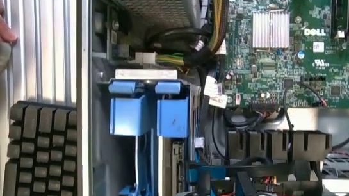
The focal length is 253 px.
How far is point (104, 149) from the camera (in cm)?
19.5
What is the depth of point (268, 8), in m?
0.309
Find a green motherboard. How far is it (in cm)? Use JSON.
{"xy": [269, 73], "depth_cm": 31.2}
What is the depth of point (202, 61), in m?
0.248
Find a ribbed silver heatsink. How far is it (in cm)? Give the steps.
Pixel: (270, 30)
Edge pixels: (252, 29), (288, 29)
Size in the image = 288 - 252 = 36 px
Real size: about 4.3 cm
Depth = focal length * real size / size in the image = 253 * 4.3 / 36 = 30.2 cm
